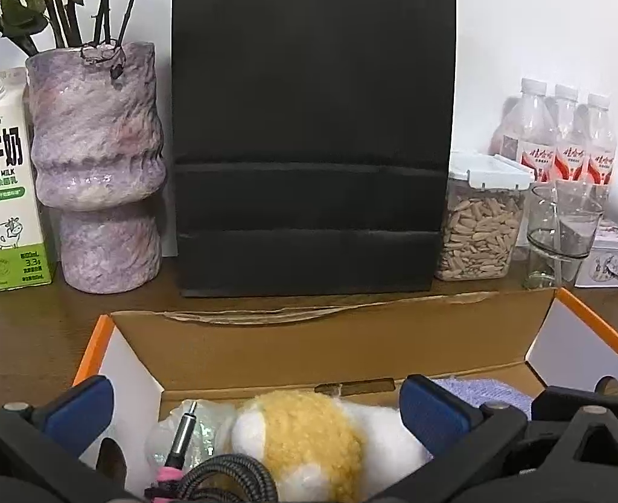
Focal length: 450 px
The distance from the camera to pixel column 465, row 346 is 32 centimeters.
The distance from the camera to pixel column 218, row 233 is 41 centimeters.
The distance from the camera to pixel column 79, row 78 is 32 centimeters.
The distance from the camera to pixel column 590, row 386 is 26 centimeters.
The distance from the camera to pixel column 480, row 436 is 8 centimeters.
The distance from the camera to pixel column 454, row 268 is 47 centimeters.
